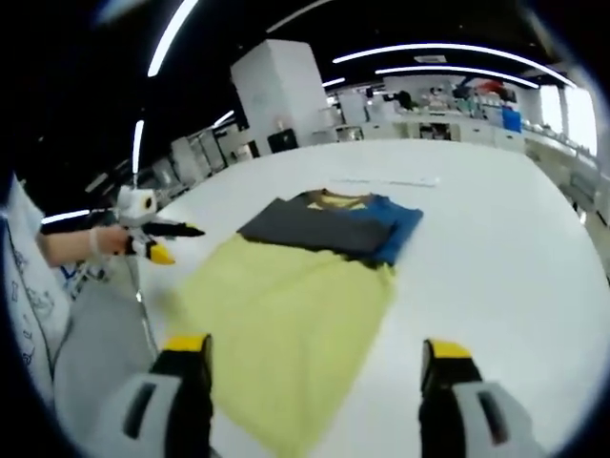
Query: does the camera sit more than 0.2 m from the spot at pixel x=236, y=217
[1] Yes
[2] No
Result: [1] Yes
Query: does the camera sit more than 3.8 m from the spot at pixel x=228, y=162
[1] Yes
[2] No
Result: [1] Yes
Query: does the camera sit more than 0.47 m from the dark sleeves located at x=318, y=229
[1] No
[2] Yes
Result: [1] No
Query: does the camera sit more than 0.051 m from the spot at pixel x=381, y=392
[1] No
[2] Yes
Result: [2] Yes
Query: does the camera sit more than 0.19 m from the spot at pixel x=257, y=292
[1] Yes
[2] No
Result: [1] Yes
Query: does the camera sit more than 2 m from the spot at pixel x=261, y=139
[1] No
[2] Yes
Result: [2] Yes
